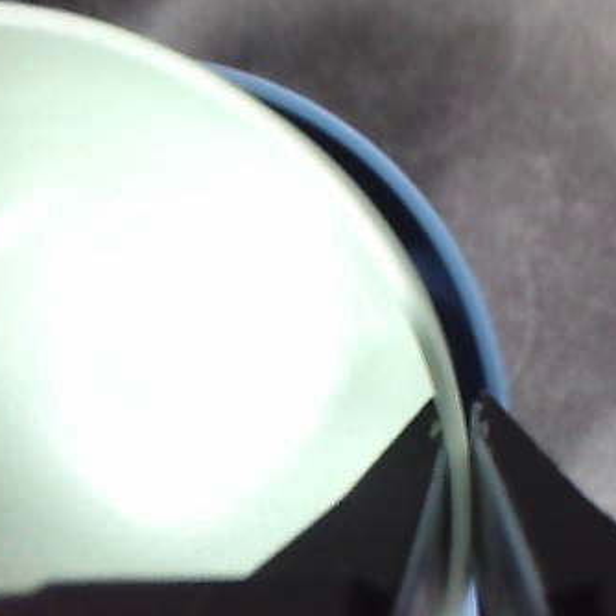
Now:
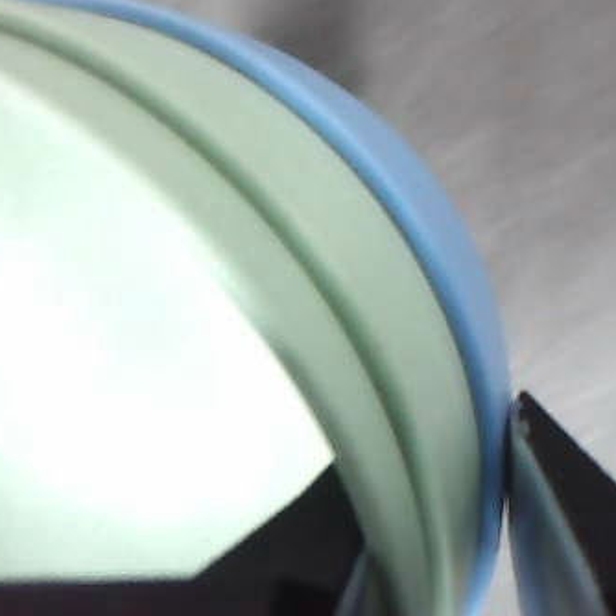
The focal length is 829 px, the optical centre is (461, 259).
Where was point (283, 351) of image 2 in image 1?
moved
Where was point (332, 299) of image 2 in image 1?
moved
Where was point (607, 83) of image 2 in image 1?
out of view
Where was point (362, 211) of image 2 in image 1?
moved
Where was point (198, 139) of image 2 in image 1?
moved
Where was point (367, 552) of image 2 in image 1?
on the gripper
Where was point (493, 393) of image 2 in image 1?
moved
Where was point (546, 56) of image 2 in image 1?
out of view
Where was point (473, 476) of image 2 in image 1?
moved
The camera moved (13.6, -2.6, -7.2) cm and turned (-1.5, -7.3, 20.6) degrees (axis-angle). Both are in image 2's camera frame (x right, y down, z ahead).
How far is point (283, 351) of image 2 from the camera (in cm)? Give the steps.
Match in image 1: it moved, so can't triangulate
Depth: about 8.3 cm
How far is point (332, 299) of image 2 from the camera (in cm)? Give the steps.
Match in image 1: it moved, so can't triangulate
Depth: about 9.3 cm
